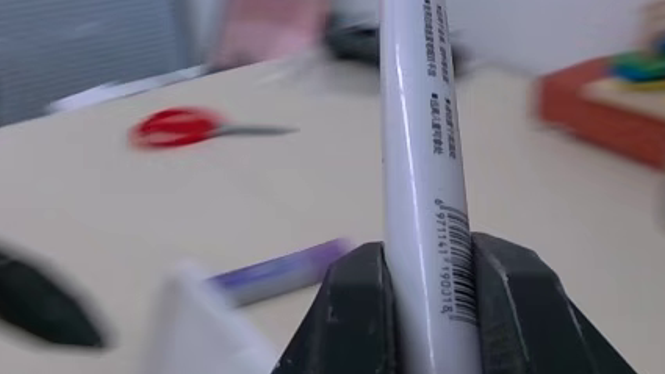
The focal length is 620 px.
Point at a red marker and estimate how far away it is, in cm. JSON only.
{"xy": [429, 257], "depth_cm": 9.0}
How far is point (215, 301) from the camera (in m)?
0.245
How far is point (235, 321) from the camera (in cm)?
23.2
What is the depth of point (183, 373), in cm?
27.1
